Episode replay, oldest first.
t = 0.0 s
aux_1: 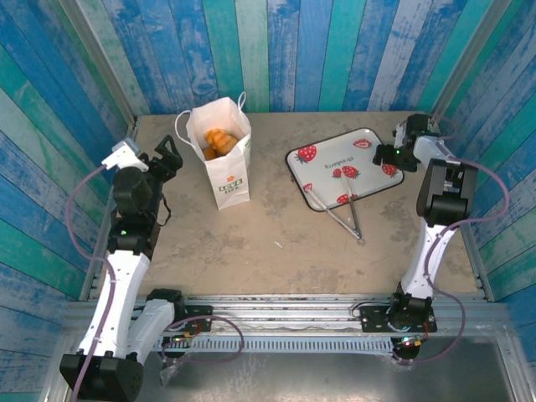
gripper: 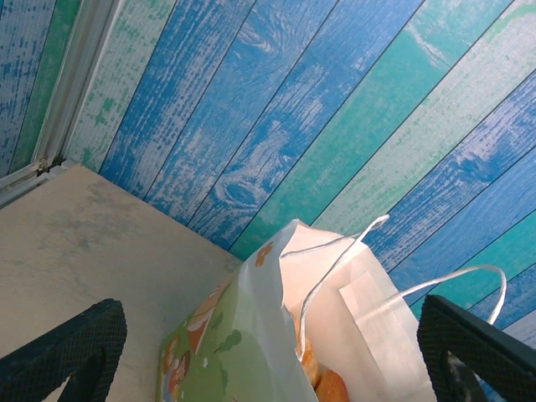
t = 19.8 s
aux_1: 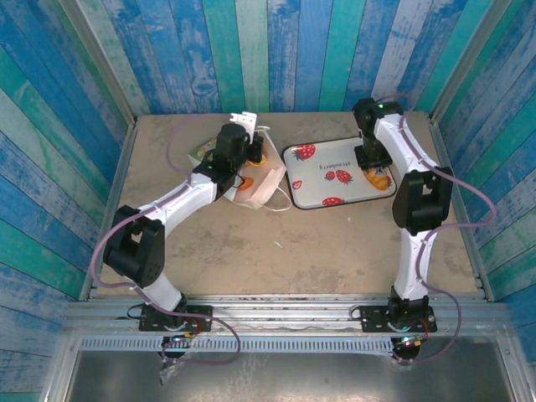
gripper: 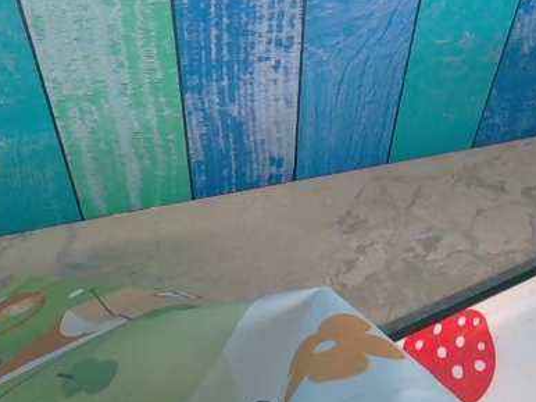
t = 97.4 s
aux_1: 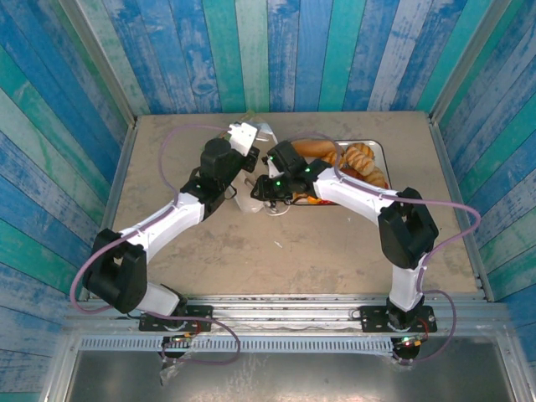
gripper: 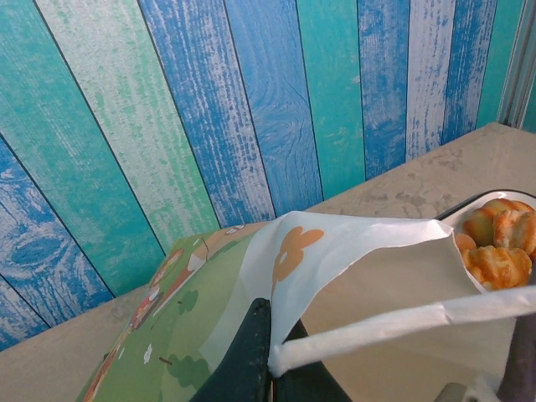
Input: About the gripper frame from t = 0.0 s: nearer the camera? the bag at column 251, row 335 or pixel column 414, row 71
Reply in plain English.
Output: Of the bag at column 251, row 335 and pixel column 414, row 71, the shallower in depth is the bag at column 251, row 335.
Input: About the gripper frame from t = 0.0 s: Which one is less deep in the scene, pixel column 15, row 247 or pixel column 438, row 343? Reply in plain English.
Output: In the comparison between pixel column 15, row 247 and pixel column 438, row 343, the closer to the camera is pixel column 438, row 343.
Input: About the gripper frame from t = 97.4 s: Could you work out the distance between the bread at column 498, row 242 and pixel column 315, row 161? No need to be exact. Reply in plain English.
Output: Going straight from the bread at column 498, row 242 to pixel column 315, row 161 covers 0.28 m.
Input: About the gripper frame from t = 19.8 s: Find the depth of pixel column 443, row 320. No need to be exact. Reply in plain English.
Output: Seen from the camera, pixel column 443, row 320 lies at a depth of 0.36 m.
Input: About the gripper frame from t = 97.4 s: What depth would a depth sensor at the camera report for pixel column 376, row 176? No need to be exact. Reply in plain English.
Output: The image puts pixel column 376, row 176 at a depth of 0.62 m.
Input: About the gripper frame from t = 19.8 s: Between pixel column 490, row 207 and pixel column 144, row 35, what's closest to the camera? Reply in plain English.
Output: Between pixel column 144, row 35 and pixel column 490, row 207, the nearer to the camera turns out to be pixel column 144, row 35.
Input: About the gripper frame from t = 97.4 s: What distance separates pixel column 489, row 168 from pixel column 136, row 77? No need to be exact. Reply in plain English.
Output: The Euclidean distance from pixel column 489, row 168 to pixel column 136, row 77 measures 0.57 m.
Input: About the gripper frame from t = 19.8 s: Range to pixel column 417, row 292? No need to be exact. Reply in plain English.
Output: Pixel column 417, row 292 appears at a camera distance of 0.39 m.
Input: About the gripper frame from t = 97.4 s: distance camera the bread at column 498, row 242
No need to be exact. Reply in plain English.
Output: The estimated depth of the bread at column 498, row 242 from the camera is 0.36 m.
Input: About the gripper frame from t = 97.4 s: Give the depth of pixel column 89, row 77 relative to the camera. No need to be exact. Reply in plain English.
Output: The camera sees pixel column 89, row 77 at a depth of 0.36 m.
